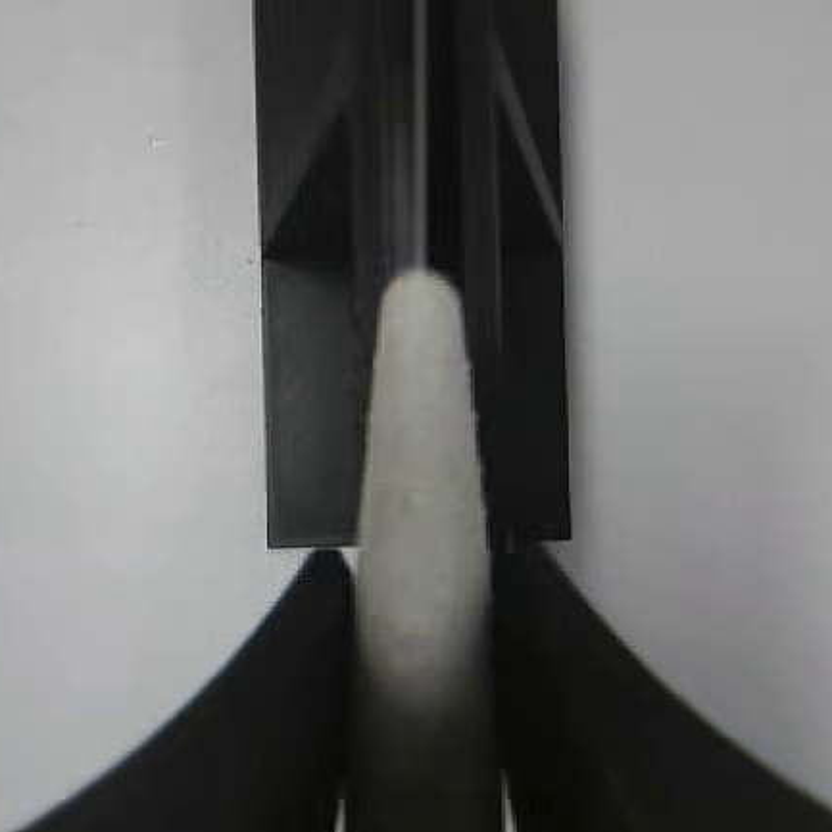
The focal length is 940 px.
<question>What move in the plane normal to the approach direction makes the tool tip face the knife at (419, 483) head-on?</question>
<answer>left 0.1cm; up 2.1cm</answer>
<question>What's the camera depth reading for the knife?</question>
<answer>approx. 11.1cm</answer>
